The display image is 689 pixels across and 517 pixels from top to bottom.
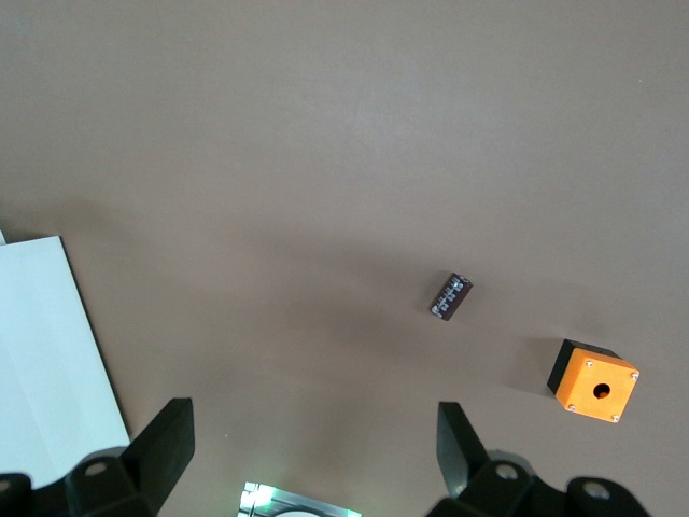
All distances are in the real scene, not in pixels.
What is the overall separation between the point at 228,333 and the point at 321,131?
322 millimetres

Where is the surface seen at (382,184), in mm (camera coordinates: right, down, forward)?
(48, -101, 558)

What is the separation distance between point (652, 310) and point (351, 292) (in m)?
0.414

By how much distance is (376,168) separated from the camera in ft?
1.817

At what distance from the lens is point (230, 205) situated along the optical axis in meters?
0.580

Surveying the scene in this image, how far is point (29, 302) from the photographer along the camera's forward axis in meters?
0.532

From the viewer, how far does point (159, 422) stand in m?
0.129

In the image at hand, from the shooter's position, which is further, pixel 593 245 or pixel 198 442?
pixel 198 442

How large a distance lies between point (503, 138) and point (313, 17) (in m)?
0.285

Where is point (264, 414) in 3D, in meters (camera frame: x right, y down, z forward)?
(-0.129, 0.240, 0.648)

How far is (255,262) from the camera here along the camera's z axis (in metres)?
0.595

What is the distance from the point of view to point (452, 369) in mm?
606

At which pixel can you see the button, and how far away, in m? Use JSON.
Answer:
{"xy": [600, 387], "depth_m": 0.543}

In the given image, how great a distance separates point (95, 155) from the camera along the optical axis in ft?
1.905

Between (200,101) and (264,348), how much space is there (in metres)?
0.358

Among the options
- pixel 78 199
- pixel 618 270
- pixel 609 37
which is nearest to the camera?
pixel 609 37

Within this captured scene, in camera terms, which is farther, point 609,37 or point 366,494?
point 366,494

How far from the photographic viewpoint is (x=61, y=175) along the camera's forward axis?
591 millimetres
